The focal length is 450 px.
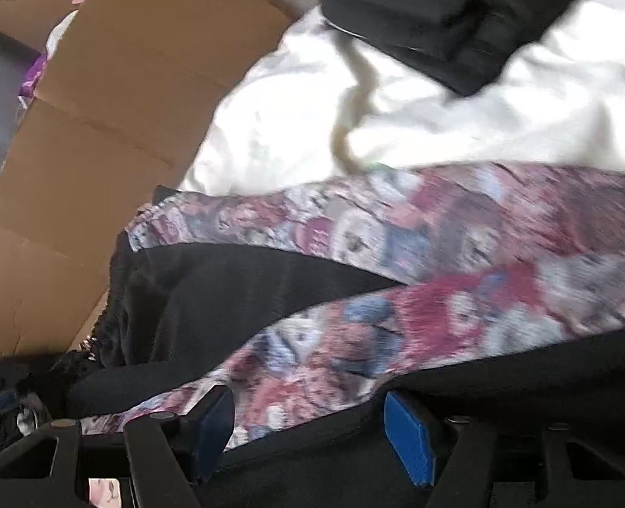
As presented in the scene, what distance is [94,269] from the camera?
1.994 ft

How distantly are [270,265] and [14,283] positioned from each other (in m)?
0.534

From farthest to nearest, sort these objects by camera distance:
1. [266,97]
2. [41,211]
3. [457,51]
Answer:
[41,211]
[266,97]
[457,51]

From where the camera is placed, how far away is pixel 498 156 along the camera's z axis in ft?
0.615

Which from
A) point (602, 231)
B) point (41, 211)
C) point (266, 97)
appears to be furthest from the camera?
point (41, 211)

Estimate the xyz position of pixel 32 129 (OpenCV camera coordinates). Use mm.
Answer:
(-329, -153, 452)

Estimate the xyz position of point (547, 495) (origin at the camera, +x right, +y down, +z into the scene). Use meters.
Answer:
(0.038, 0.039, 0.059)

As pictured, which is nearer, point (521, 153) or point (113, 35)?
point (521, 153)

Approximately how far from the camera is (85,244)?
0.578 m

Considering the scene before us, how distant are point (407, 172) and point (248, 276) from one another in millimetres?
134

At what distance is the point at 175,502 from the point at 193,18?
0.470m

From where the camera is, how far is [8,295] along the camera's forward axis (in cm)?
60.0

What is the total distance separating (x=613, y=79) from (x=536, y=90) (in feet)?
0.139

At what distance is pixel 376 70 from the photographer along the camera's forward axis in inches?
11.44

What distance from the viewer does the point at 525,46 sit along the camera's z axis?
7.97 inches

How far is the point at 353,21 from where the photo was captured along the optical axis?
30.5cm

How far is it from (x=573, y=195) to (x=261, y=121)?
0.917 feet

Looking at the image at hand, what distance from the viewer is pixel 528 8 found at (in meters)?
0.189

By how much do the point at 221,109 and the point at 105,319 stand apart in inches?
9.31

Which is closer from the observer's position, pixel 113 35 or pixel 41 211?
pixel 113 35

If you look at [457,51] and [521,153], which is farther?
[457,51]

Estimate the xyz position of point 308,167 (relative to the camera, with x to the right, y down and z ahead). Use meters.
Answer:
(-0.003, -0.057, 0.295)

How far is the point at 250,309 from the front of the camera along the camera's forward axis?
0.277 m
